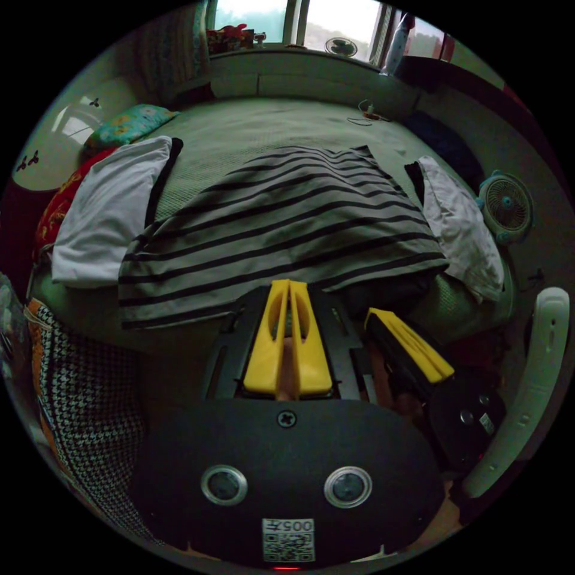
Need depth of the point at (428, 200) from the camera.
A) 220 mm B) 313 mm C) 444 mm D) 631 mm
B

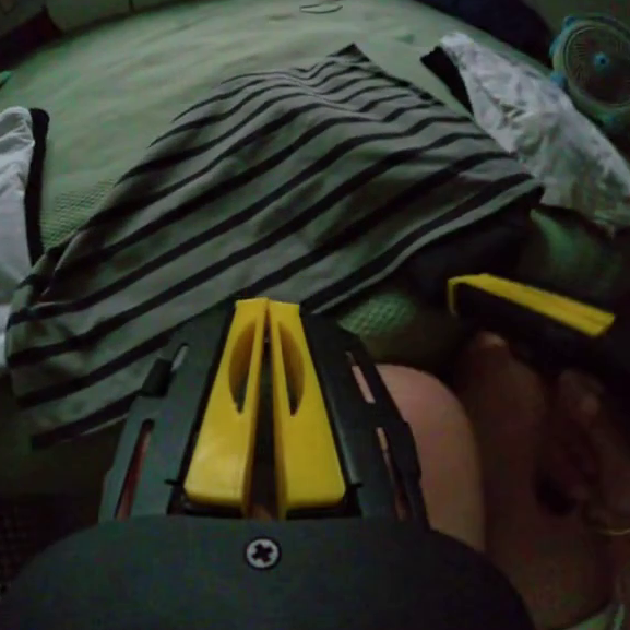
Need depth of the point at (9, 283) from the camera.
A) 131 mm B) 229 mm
B

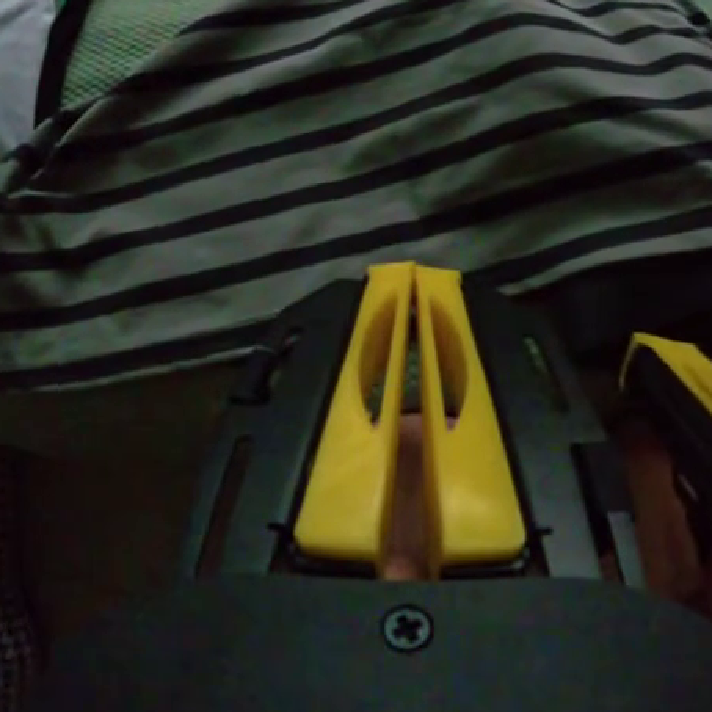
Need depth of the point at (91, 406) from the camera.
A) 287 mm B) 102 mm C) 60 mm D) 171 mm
A

